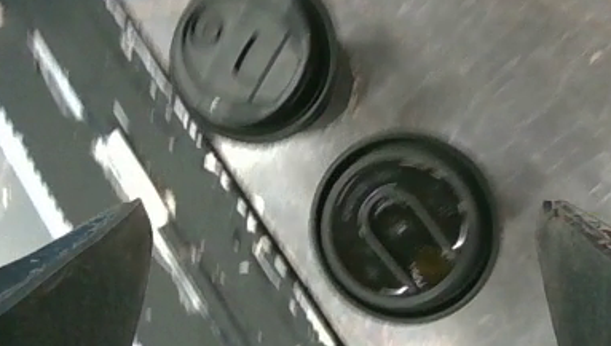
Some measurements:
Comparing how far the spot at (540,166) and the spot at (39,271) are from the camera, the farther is the spot at (540,166).
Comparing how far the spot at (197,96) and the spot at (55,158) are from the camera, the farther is the spot at (55,158).
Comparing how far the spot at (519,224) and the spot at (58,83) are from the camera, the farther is the spot at (58,83).
